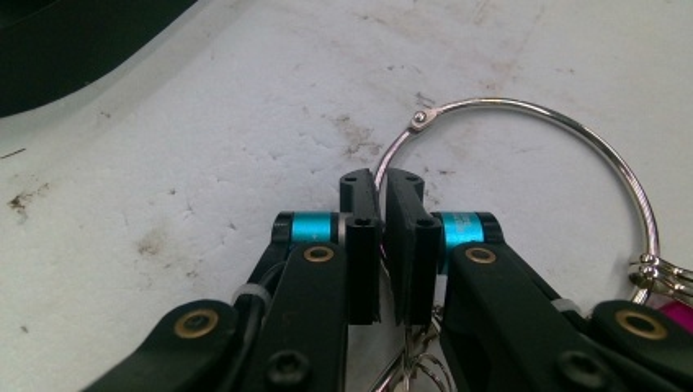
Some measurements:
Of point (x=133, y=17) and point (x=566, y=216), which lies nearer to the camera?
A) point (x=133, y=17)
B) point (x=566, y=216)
B
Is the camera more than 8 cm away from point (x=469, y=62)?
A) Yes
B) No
A
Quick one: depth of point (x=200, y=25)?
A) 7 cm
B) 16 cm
B
